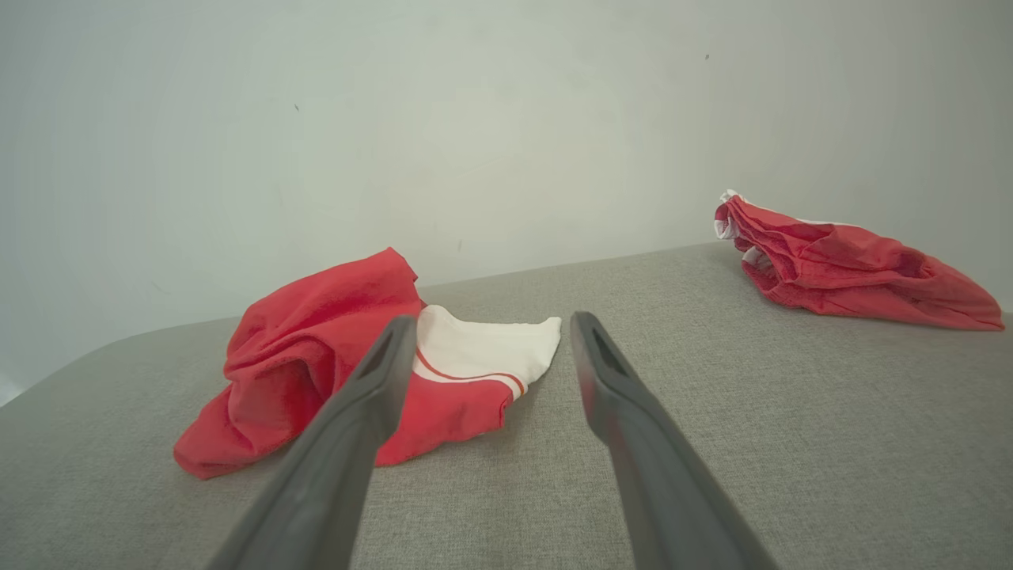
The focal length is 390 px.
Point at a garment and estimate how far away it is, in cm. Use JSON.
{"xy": [825, 267], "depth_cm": 27.8}
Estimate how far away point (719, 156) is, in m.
0.55
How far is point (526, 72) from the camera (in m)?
0.52
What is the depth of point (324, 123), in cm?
55.8
